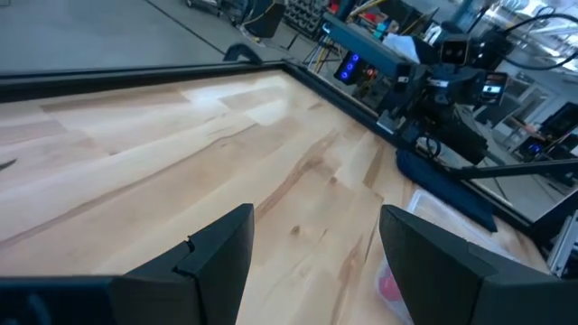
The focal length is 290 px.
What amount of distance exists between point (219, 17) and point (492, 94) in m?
2.644

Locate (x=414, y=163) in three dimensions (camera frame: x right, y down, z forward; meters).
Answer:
(0.210, -0.001, 0.502)

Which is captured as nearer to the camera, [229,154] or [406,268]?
[406,268]

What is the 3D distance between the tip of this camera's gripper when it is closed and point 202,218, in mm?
160

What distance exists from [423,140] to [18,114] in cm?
63.9

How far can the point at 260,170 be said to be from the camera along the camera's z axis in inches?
12.85

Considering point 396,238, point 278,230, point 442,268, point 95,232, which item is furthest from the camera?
point 278,230

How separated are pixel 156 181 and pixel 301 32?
267.7 cm

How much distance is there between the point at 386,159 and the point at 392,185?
0.255 ft

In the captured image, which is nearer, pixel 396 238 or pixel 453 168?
pixel 396 238

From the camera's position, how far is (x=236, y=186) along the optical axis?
0.290 metres

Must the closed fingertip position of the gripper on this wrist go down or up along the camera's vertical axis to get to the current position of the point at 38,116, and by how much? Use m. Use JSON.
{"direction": "up", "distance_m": 0.059}

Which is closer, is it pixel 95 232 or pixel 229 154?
pixel 95 232

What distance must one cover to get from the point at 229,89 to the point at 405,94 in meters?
0.340

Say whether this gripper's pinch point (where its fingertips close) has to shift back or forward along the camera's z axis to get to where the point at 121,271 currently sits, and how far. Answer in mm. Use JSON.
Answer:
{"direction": "forward", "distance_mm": 74}

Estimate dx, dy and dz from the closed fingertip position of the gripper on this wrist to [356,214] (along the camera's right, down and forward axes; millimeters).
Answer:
(66, 40, 236)

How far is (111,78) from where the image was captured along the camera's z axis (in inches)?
12.20

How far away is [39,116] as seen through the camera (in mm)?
239

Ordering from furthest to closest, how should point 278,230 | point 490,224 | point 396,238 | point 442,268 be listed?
1. point 490,224
2. point 278,230
3. point 396,238
4. point 442,268

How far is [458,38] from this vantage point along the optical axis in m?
0.493

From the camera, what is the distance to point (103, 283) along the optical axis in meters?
0.034

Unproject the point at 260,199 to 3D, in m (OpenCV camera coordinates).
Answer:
(-0.031, 0.035, 0.291)

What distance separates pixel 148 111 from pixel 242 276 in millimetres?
279

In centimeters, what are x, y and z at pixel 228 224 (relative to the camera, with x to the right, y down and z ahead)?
(-1.9, 1.8, 8.6)

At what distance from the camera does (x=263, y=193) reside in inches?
11.79

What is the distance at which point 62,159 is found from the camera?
22.2 cm

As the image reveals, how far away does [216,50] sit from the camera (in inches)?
79.49
